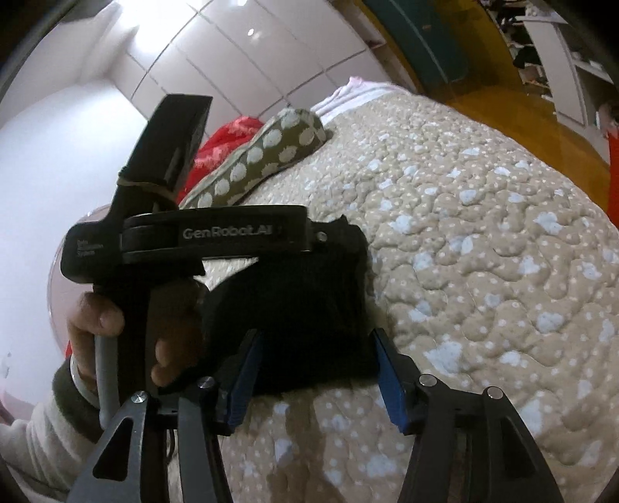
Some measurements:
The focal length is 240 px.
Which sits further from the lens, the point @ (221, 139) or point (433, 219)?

the point @ (221, 139)

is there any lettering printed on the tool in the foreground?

Yes, it reads GenRobot.AI.

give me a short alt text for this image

A hand-held gripper over a dark piece of cloth on a bed with a quilted, spotted cover.

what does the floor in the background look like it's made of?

It looks like shiny, orange-brown wood or a wood-look laminate.

